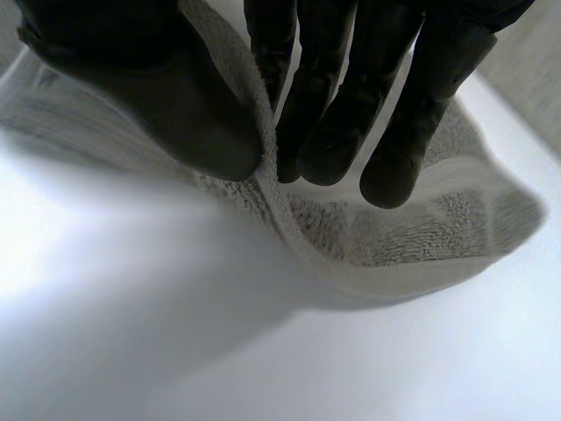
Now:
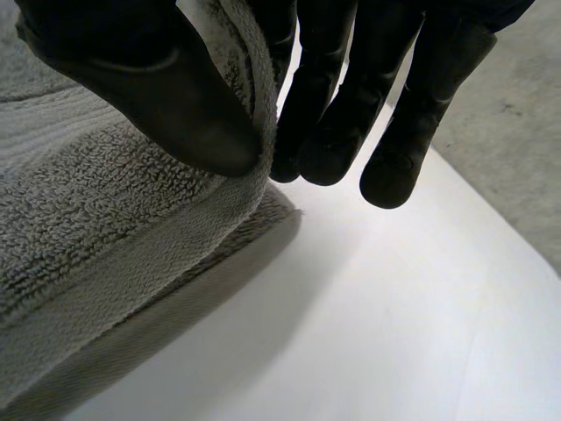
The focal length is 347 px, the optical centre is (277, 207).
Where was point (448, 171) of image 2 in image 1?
out of view
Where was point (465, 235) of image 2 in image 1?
out of view
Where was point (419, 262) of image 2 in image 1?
out of view
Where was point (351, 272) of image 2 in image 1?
out of view
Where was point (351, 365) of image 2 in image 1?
out of view
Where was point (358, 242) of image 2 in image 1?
out of view
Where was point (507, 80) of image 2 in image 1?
out of view
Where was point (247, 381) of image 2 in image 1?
out of view
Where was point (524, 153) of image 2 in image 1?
out of view
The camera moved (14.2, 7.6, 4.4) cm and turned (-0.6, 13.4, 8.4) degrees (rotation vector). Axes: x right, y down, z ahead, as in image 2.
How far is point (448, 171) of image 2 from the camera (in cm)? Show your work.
In image 1: out of view, so can't triangulate
Estimated depth ~ 51.0 cm
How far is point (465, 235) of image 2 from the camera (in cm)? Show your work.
In image 1: out of view, so can't triangulate
Estimated depth ~ 39.5 cm
